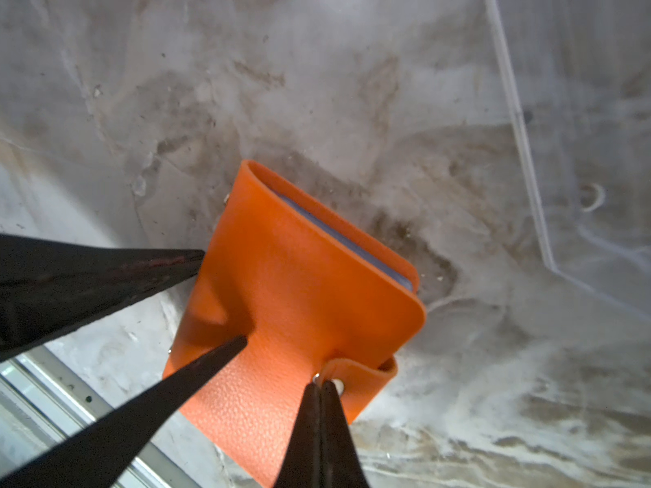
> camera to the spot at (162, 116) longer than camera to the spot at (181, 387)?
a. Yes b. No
a
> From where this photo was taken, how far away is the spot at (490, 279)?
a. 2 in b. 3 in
b
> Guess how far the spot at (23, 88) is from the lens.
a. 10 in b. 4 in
b
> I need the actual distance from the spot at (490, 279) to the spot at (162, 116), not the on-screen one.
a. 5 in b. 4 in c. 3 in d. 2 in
a
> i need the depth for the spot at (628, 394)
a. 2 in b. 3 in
b
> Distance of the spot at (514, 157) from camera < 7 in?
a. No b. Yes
b
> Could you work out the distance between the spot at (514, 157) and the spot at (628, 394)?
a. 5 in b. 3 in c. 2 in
b
